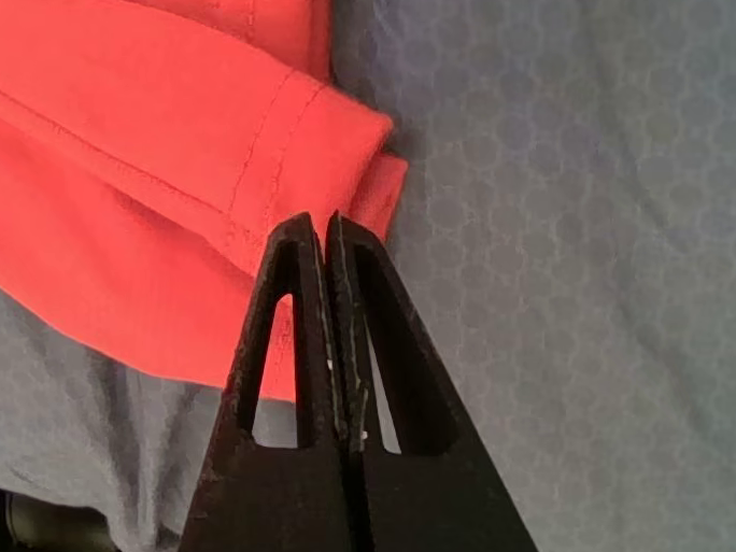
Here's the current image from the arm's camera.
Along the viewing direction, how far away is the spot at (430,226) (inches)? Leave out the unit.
6.0
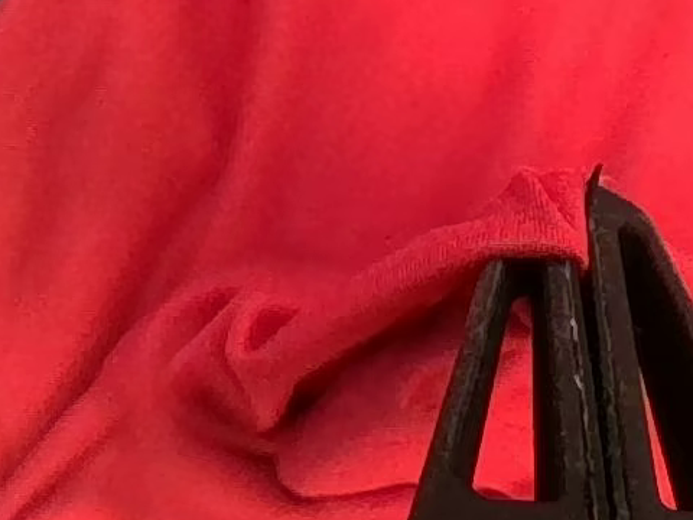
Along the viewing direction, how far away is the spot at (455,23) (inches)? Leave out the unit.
7.5
